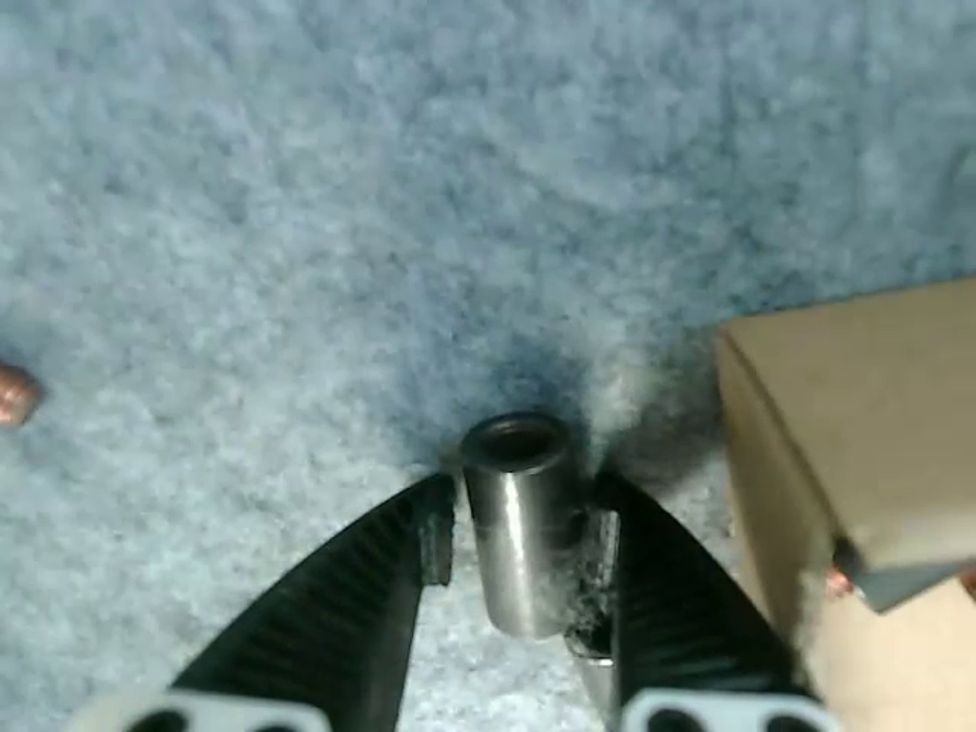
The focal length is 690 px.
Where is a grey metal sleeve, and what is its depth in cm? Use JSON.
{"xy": [519, 475], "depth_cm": 9.5}
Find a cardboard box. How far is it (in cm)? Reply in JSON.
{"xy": [854, 443], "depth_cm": 7.1}
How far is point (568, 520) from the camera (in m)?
0.102
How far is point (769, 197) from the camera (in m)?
0.093
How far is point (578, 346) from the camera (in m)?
0.104
